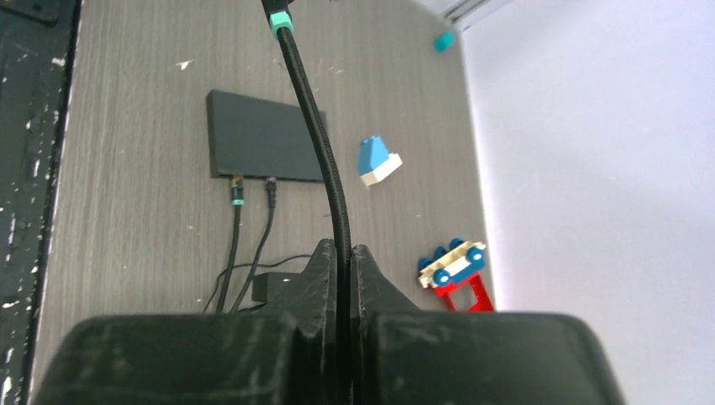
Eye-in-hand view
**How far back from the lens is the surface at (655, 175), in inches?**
22.6 inches.

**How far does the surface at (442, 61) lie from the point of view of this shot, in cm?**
78.5 centimeters.

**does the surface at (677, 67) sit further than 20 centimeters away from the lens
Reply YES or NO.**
YES.

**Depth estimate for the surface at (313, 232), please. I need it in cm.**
48.7 centimeters.

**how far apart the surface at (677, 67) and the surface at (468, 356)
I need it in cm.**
76.7 centimeters.

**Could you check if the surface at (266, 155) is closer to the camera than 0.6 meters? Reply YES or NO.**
YES.

